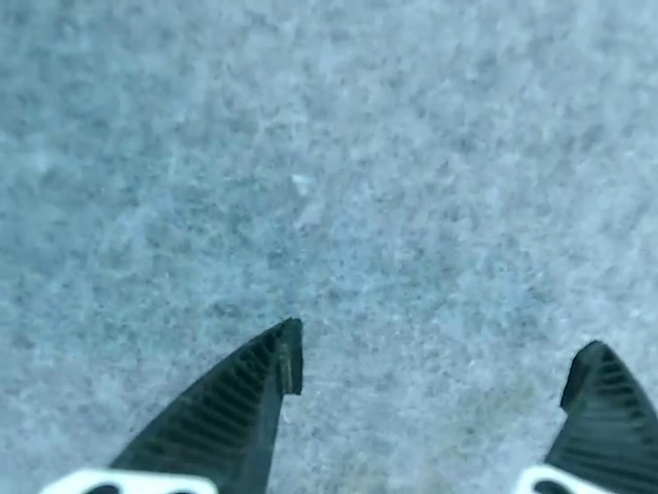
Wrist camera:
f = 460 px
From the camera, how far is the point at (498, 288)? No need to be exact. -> 0.12m
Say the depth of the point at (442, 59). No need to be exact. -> 0.11m
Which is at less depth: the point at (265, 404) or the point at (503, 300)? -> the point at (265, 404)
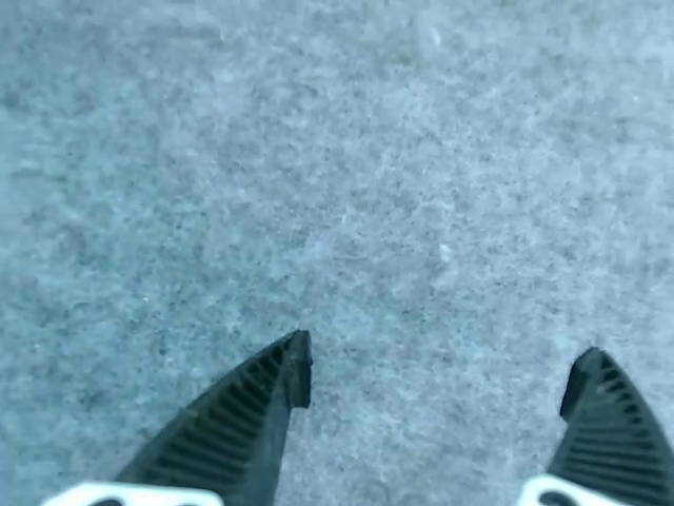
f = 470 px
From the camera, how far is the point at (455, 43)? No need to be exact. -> 0.15m
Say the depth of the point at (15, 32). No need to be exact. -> 0.13m
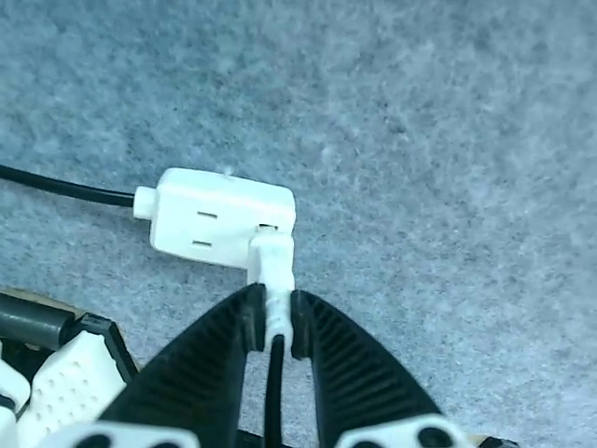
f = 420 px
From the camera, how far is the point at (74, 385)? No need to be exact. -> 0.19m
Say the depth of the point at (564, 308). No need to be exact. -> 0.19m
